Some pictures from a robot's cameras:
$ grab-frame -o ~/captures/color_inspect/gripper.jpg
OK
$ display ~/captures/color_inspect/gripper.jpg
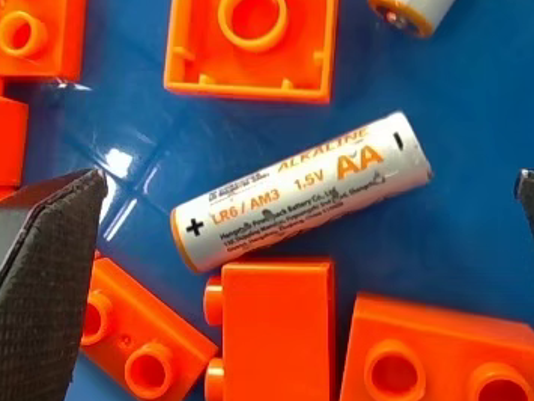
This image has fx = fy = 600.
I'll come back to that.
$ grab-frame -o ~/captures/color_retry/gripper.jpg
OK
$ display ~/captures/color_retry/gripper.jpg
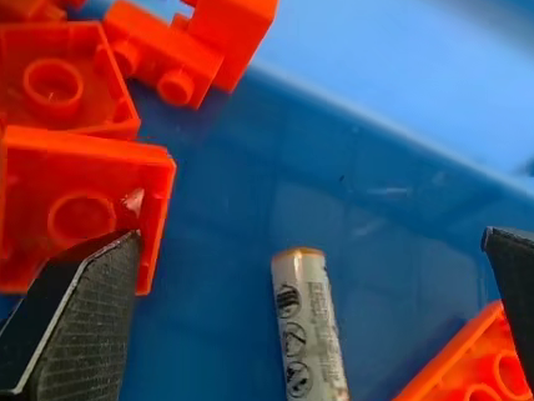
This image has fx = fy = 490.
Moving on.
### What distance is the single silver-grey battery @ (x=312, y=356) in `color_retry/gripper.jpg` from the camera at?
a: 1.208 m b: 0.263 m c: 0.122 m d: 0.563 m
c

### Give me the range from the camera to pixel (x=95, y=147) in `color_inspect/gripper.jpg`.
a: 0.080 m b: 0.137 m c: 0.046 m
b

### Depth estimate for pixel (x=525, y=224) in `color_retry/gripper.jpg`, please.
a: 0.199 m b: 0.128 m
a

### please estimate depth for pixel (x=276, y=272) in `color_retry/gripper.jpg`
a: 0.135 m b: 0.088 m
a

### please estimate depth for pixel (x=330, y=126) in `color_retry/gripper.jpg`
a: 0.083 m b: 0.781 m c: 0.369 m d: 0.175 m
d

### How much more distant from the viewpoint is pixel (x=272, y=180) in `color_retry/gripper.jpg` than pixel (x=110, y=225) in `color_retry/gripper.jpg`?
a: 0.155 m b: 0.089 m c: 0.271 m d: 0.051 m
d

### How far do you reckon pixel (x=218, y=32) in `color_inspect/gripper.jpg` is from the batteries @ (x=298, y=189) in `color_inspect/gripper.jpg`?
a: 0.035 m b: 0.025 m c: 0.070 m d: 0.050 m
a

